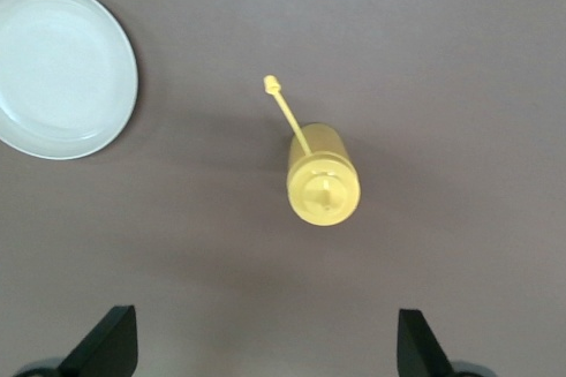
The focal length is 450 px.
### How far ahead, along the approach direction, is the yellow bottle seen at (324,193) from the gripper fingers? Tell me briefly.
8.5 inches in the pointing direction.

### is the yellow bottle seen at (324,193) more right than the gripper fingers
yes

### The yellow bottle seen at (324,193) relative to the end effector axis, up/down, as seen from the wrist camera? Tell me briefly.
0.2 inches up relative to the gripper axis.

